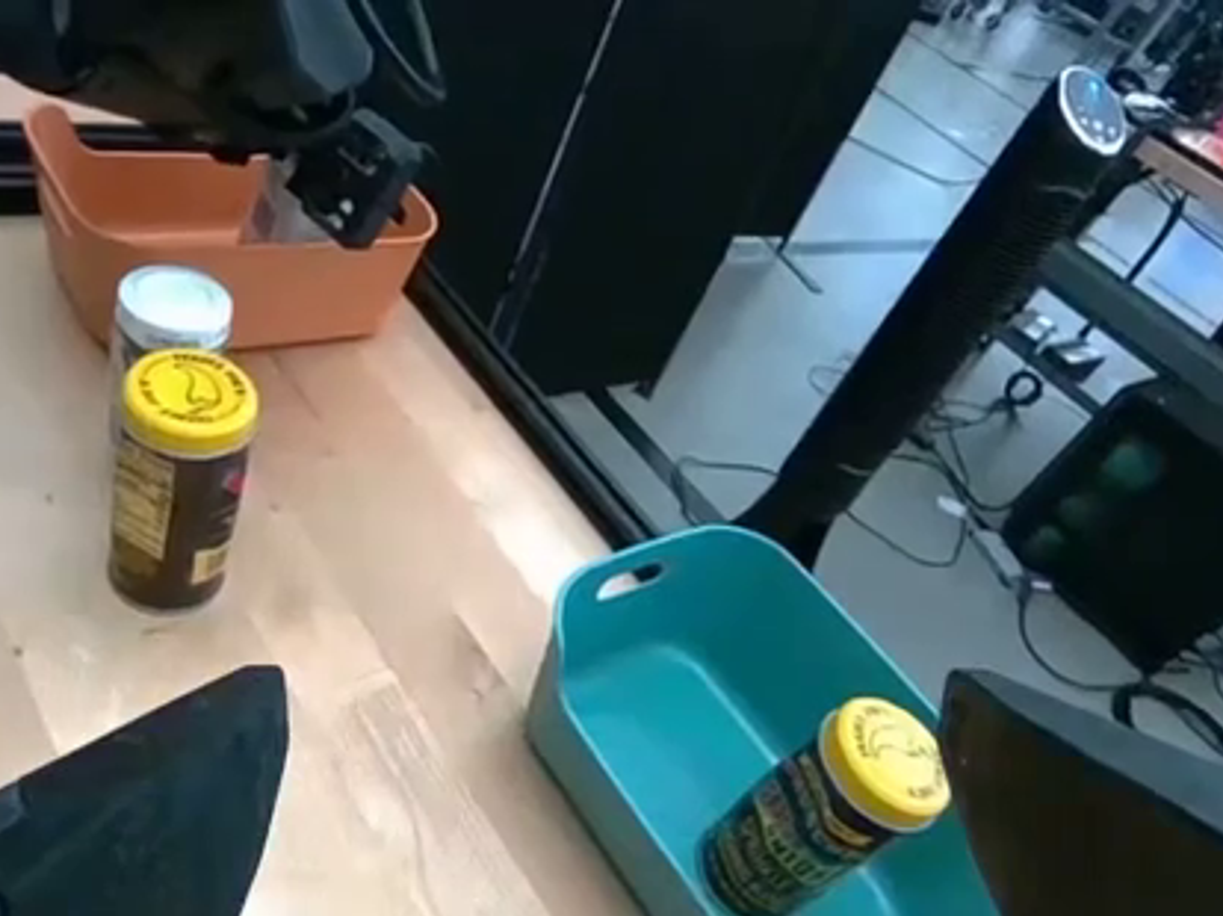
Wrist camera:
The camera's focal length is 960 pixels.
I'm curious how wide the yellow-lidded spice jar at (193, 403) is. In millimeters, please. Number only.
50
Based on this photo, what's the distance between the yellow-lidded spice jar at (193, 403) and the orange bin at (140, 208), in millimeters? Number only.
285
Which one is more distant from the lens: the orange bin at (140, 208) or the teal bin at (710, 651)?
orange bin
